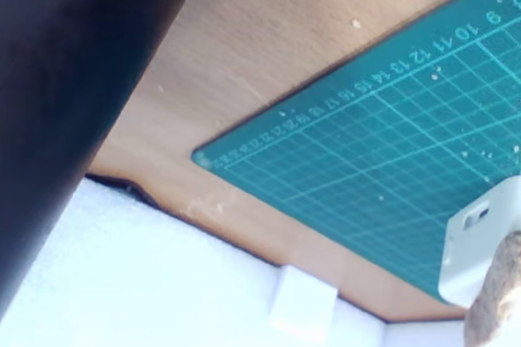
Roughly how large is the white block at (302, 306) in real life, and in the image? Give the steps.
Physical span ≈ 6.6 cm
Edge pixels: (295, 336), (310, 276)
Span in the image = √((310 - 295)² + (336 - 276)²) = 62 px
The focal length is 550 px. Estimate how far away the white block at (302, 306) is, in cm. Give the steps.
Depth = focal length × physical span / span in the image = 550 × 6.6 / 62 = 58.5 cm
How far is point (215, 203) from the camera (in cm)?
51.8
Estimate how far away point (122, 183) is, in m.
0.526
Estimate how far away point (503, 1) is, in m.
0.243
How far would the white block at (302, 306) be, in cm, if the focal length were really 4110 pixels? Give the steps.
Depth = focal length × physical span / span in the image = 4110 × 6.6 / 62 = 437.5 cm
